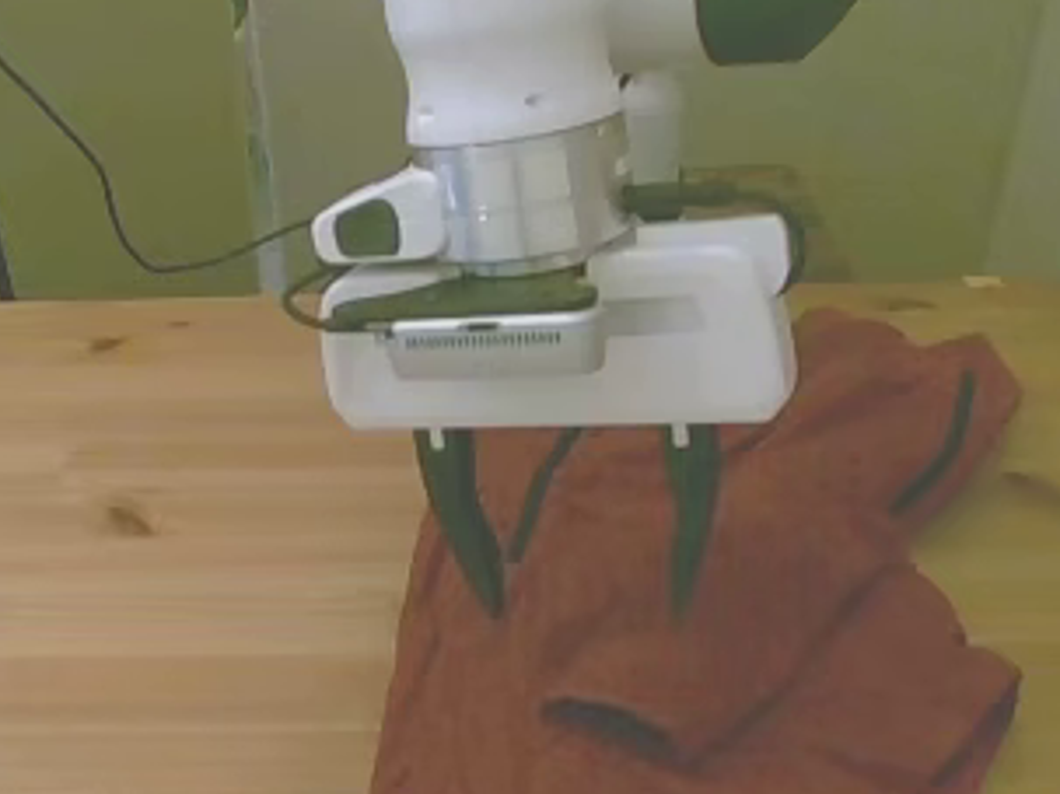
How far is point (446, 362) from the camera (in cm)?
58.6
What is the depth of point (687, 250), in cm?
52.8
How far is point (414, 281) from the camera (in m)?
0.566
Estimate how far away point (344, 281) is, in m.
0.582
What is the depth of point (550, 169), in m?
0.518
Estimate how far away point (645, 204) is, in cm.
54.1
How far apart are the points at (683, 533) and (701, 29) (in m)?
0.208
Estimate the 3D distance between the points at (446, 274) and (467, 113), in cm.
7.6
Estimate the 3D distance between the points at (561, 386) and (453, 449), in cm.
6.5
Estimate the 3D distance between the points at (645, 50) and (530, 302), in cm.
11.9
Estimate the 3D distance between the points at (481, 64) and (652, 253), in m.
0.099
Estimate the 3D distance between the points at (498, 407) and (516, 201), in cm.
10.1
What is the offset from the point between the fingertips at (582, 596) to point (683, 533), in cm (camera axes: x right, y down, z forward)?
3.7, -3.3, -4.4
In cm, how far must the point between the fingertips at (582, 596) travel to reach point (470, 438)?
8.9
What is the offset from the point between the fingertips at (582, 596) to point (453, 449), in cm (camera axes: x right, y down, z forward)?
-5.9, -6.7, -1.5
